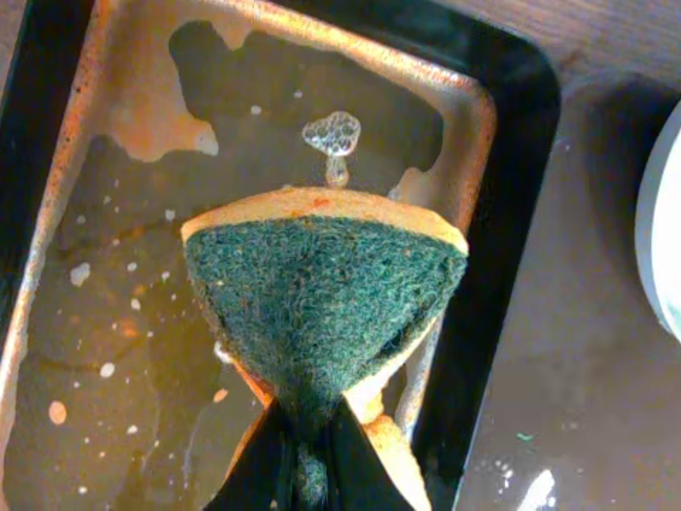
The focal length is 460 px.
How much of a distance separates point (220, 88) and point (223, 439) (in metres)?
0.148

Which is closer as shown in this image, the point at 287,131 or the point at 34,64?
the point at 34,64

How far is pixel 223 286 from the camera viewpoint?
0.291 feet

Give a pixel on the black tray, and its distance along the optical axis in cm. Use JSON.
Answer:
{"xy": [511, 128], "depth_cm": 20.5}

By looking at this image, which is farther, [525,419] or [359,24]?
[525,419]

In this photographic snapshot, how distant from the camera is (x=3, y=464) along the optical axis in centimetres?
17.1

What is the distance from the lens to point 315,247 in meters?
0.087

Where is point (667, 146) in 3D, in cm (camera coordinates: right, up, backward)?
(14.9, 5.0, -21.8)

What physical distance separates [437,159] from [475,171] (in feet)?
0.061

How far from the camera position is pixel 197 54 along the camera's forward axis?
18.5cm

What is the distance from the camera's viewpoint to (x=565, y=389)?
24.3 cm

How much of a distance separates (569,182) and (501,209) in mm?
66

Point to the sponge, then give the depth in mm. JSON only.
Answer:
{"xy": [319, 290], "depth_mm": 86}

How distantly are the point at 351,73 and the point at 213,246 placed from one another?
0.457 ft

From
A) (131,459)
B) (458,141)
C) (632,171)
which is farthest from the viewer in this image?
(632,171)

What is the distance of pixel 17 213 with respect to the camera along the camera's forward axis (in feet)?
0.521

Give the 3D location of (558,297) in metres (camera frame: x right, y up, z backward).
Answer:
(0.110, -0.021, -0.240)

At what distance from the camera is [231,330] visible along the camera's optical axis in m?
0.089

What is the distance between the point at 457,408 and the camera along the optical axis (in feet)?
0.622
